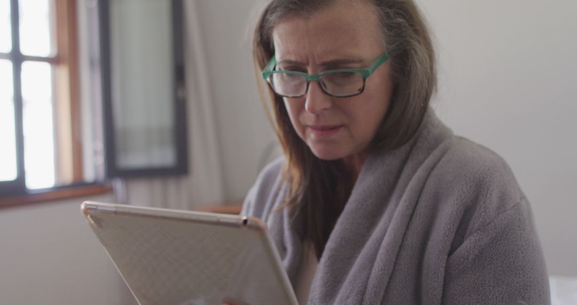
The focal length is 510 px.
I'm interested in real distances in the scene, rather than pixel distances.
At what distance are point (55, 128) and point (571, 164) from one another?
2204 mm

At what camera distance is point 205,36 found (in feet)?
8.91

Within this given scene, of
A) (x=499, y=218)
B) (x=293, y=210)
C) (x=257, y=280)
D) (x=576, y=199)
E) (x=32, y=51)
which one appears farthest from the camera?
(x=32, y=51)

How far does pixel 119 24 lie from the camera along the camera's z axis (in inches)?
91.1

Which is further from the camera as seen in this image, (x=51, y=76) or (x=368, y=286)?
(x=51, y=76)

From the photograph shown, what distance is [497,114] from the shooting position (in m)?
1.82

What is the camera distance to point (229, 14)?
2.67 m

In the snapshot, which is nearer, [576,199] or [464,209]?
[464,209]

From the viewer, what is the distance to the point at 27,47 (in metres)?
2.18

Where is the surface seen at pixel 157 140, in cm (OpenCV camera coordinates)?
(-64, -6, 247)

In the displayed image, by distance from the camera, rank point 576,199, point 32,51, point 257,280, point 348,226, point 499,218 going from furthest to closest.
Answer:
point 32,51, point 576,199, point 348,226, point 499,218, point 257,280

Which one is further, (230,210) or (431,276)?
(230,210)

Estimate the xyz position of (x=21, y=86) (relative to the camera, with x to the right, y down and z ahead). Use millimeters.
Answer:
(-1086, -266, 2059)

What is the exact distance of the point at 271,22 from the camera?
3.00ft

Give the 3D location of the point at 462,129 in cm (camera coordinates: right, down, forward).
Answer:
(66, -9, 191)

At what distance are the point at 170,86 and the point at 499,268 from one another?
202 centimetres

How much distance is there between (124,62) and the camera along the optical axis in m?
2.33

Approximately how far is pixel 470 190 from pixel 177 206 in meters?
1.99

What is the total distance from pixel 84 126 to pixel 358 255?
2.01 meters

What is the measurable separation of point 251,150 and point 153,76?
2.06 ft

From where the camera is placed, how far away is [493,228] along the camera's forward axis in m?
0.72

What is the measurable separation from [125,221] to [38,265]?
811 millimetres

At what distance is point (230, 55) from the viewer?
269 centimetres
